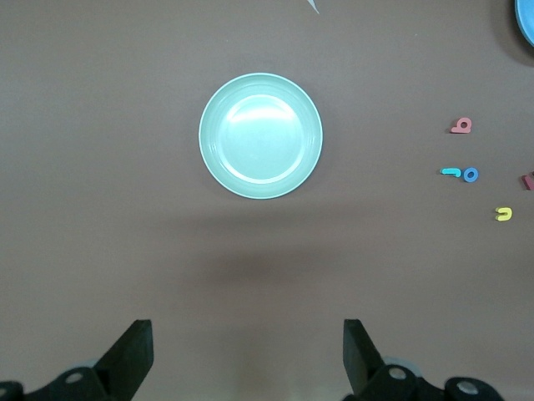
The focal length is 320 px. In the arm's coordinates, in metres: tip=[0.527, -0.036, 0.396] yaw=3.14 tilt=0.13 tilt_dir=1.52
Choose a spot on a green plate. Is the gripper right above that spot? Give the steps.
Green plate: pixel (260, 134)
Going straight down, the gripper lands at: (264, 191)
Gap right in the picture ≈ -0.005 m
Gap up in the picture ≈ 0.092 m
Picture right, in the arm's axes = (cos(yaw), sin(yaw)) = (cos(3.14), sin(3.14)) = (-1.000, 0.002)
Picture up, in the arm's axes = (-sin(yaw), cos(yaw)) = (-0.002, -1.000)
Move = gap right × picture right + gap up × picture up = -0.005 × (-1.000, 0.002) + 0.092 × (-0.002, -1.000) = (0.005, -0.092) m
Goal = tip + move = (0.527, -0.036) + (0.005, -0.092) = (0.532, -0.128) m
Distance to move = √(0.005² + (-0.092)²) = 0.092 m
Lined up (within 0.02 m)? 0.092 ≥ 0.02, so no
